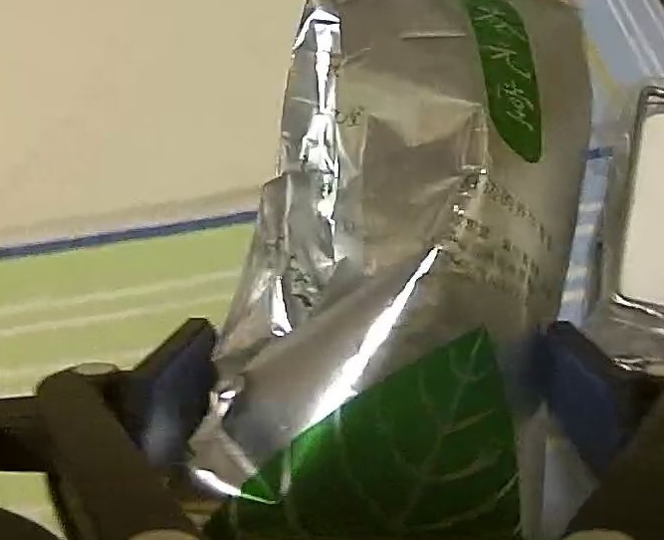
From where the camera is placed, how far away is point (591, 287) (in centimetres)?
18.0

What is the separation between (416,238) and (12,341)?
4.19 inches

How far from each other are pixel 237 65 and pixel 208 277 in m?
0.069

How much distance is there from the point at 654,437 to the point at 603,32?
0.591 ft

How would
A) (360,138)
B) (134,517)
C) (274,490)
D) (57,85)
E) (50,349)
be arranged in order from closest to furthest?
(134,517) → (274,490) → (360,138) → (50,349) → (57,85)

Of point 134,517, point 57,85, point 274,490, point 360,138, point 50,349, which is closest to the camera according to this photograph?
point 134,517

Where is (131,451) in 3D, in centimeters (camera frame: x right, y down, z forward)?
(-2.3, 2.2, 8.3)

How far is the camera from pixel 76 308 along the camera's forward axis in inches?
7.14

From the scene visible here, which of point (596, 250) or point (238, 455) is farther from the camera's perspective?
point (596, 250)

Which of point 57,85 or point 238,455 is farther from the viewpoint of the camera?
point 57,85

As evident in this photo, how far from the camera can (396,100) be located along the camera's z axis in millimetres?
157

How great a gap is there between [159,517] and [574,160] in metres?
0.132

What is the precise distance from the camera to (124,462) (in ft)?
0.265

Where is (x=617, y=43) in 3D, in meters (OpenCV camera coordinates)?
(0.093, -0.072, 0.222)

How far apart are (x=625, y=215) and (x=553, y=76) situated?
39 mm

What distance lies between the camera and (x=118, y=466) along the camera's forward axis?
0.080 m

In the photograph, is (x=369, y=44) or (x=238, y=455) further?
(x=369, y=44)

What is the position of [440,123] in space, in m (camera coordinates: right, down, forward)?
(0.023, -0.031, 0.153)

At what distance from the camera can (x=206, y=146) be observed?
0.203 m

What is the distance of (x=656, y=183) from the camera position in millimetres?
172

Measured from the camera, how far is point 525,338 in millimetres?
142

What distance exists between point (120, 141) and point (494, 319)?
120 mm

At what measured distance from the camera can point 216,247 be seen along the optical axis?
0.189 meters
